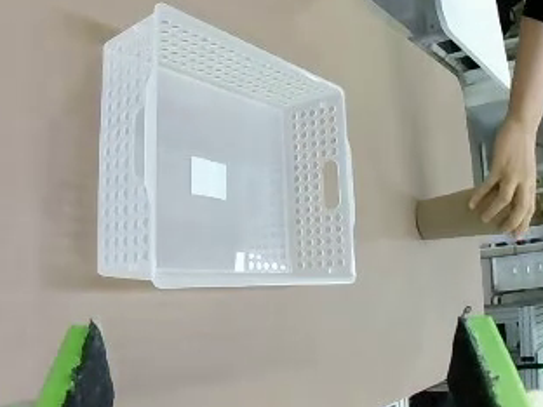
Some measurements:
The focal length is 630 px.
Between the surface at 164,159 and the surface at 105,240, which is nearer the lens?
The surface at 105,240.
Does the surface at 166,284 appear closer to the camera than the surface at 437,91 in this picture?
Yep.
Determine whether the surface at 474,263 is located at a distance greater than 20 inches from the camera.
Yep.
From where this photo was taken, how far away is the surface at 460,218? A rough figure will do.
37 inches.
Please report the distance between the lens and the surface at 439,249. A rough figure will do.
41 inches.
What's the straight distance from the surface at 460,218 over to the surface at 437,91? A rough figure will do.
12 inches.
